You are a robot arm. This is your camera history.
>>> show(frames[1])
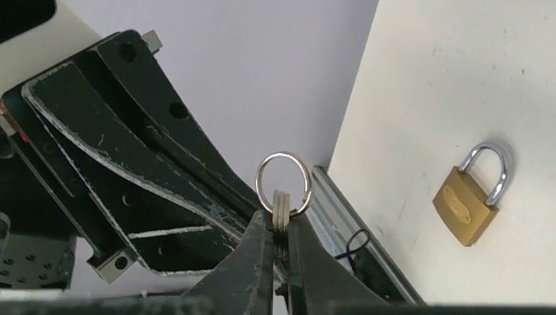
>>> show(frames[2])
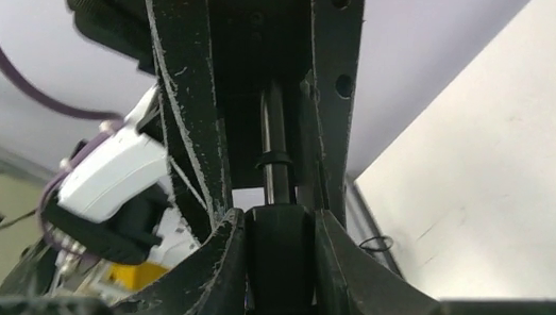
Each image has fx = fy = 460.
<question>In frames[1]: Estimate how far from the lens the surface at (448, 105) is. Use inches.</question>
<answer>It's roughly 19.8 in from the lens.</answer>
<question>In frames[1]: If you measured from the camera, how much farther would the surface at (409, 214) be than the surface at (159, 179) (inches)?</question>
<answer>That's about 14.6 in.</answer>
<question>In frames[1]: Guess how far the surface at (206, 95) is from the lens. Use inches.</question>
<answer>27.9 in, roughly.</answer>
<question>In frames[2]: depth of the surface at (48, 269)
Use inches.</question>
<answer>Estimated at 29.1 in.</answer>
